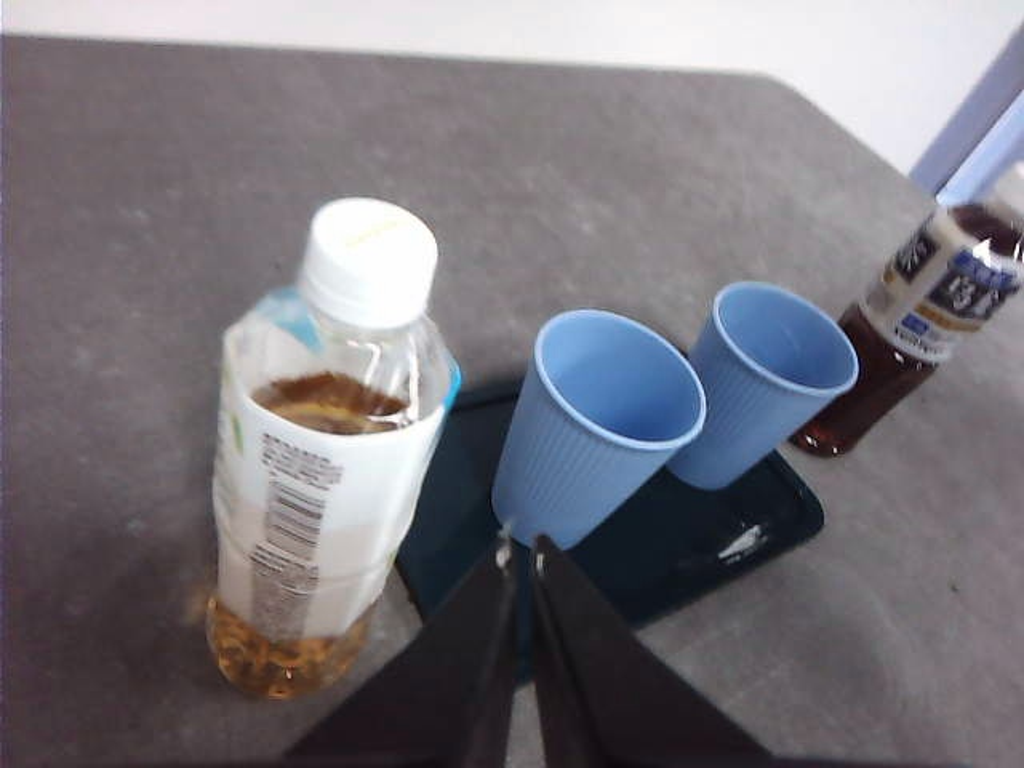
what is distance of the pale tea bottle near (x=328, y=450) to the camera 182 mm.
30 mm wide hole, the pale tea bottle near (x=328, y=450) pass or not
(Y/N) N.
